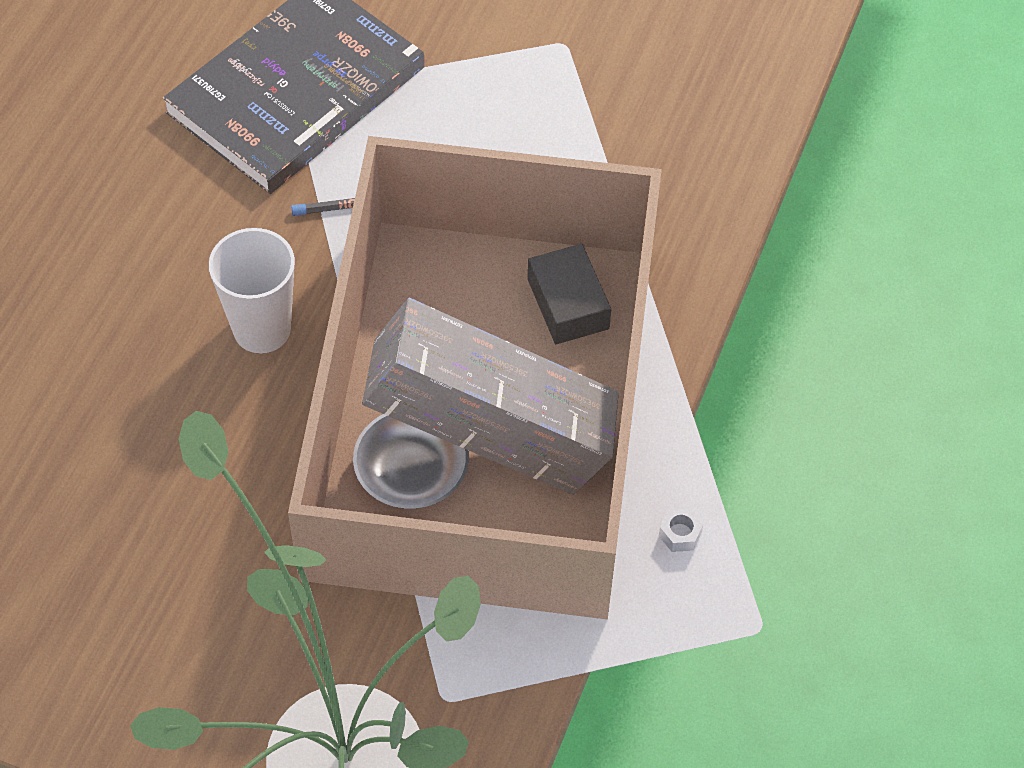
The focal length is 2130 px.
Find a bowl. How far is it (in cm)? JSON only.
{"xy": [407, 464], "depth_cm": 183.0}
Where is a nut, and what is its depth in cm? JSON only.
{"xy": [683, 519], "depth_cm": 180.3}
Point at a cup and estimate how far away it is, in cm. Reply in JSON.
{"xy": [255, 274], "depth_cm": 188.3}
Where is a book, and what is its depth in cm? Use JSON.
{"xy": [293, 86], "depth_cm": 202.7}
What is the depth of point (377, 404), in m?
1.743
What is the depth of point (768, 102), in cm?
205.4
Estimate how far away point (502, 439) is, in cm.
176.1
